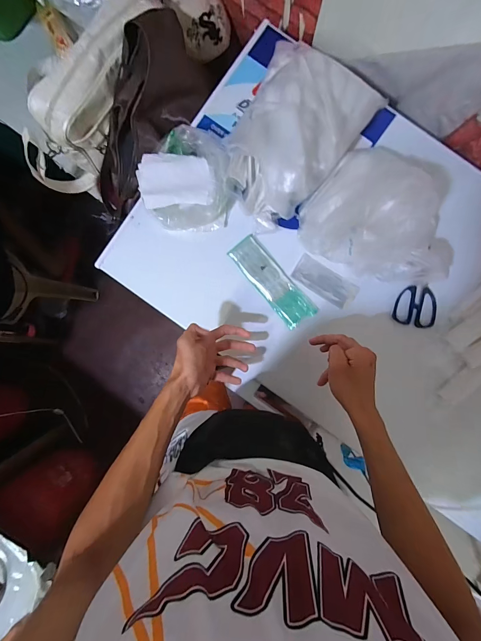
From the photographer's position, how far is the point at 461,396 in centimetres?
56.0

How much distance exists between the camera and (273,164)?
20.30 inches

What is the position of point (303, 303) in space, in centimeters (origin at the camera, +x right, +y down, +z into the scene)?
(12.2, -3.3, 58.2)

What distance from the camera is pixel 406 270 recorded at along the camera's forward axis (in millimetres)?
569

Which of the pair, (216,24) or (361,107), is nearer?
(361,107)

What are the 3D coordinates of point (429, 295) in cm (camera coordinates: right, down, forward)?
(35.9, -4.8, 57.3)

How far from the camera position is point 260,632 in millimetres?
185

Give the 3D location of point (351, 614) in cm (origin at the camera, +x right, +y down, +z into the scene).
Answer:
(7.6, 20.2, 20.7)

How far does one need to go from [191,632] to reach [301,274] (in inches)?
20.10

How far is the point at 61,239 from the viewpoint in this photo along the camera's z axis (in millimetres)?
1290

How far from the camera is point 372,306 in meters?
0.58

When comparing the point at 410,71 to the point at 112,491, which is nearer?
the point at 112,491

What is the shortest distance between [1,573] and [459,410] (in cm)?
110.1

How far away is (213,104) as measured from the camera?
58.2 centimetres

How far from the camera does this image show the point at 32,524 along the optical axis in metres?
1.04

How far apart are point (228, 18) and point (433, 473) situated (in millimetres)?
1051

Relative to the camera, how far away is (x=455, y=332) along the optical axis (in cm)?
55.8

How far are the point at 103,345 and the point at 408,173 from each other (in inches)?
54.95

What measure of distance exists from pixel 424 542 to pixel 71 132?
831mm

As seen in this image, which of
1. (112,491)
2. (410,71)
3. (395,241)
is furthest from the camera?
(410,71)

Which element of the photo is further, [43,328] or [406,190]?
[43,328]

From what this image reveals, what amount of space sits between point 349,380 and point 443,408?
0.28 meters

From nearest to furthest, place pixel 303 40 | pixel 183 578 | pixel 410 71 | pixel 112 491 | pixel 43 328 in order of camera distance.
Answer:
pixel 183 578, pixel 112 491, pixel 410 71, pixel 303 40, pixel 43 328
